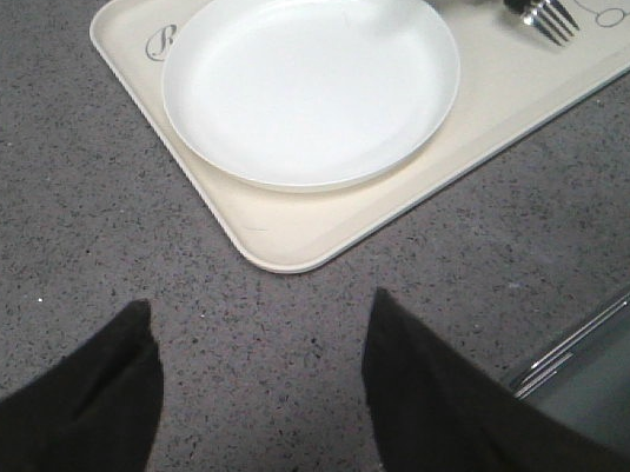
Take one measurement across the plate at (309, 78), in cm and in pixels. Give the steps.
True span ≈ 18.2 cm
Opposite edges: (163, 80), (458, 80)
Span in the image = 458 − 163 = 295 px
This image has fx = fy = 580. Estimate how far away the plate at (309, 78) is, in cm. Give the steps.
Distance from the camera = focal length × true span ÷ span in the image = 580 × 18.2 ÷ 295 = 35.8 cm
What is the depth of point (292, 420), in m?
0.27
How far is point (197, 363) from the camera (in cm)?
28.7
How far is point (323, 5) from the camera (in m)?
0.41
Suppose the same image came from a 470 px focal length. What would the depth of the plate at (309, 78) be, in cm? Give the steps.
Distance from the camera = focal length × true span ÷ span in the image = 470 × 18.2 ÷ 295 = 29.0 cm
